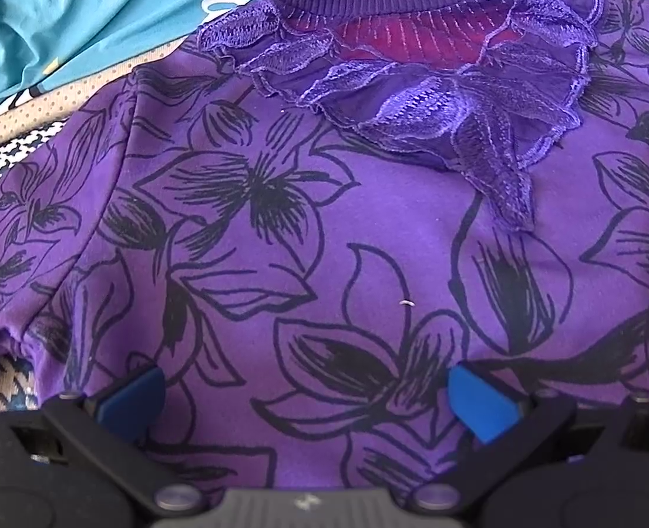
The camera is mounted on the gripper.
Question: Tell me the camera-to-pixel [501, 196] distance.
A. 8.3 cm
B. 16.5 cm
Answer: B.

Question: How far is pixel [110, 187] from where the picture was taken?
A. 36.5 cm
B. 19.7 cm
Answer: B.

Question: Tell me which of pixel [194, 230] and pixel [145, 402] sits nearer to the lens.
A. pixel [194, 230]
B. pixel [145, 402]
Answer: B.

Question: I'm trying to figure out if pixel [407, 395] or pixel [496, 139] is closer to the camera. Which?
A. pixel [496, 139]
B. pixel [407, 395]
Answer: B.

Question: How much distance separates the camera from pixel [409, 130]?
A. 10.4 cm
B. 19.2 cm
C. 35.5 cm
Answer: B.

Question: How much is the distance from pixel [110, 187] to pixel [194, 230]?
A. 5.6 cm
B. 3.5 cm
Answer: A.

